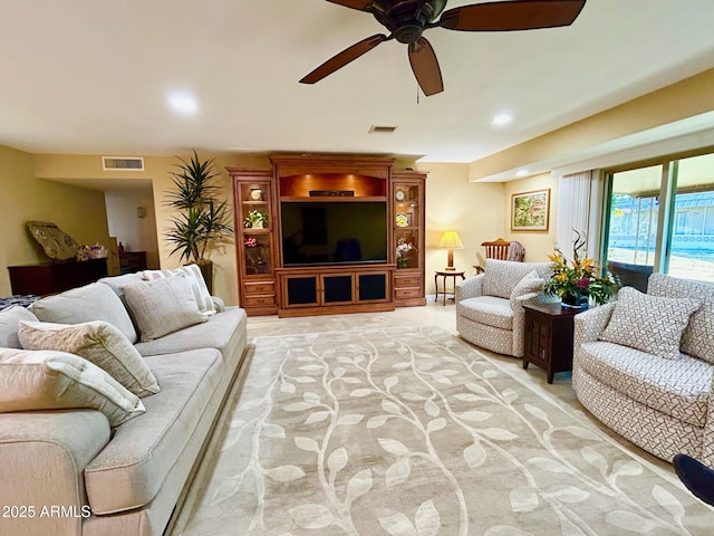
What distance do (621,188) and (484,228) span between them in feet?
7.39

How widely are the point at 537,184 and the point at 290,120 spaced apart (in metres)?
4.13

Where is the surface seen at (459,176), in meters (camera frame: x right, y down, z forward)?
(1.88, -1.67, 5.91)

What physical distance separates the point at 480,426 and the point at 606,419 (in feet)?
2.57

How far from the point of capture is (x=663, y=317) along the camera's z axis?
2107 mm

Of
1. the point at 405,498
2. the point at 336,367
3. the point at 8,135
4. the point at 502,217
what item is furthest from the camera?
the point at 502,217

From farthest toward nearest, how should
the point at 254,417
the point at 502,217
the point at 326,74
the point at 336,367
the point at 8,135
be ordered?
1. the point at 502,217
2. the point at 8,135
3. the point at 336,367
4. the point at 254,417
5. the point at 326,74

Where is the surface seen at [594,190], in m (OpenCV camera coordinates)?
(3.15, -1.03, 4.27)

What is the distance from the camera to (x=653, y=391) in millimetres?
1770

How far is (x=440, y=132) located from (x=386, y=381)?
9.79ft

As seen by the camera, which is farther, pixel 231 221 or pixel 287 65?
pixel 231 221

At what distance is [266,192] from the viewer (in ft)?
16.0

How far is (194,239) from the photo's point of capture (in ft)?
15.7

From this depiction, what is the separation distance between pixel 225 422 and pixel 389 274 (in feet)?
11.2

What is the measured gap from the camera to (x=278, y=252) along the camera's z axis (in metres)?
4.86

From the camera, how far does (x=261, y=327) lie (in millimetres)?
4336

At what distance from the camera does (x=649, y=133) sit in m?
2.93

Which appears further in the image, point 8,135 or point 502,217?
point 502,217

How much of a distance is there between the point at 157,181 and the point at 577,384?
18.6 feet

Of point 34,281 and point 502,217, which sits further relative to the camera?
point 502,217

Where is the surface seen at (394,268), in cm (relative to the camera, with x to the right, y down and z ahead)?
(60, 1, 516)

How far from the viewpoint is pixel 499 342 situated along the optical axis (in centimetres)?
323

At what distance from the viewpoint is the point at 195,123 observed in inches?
134
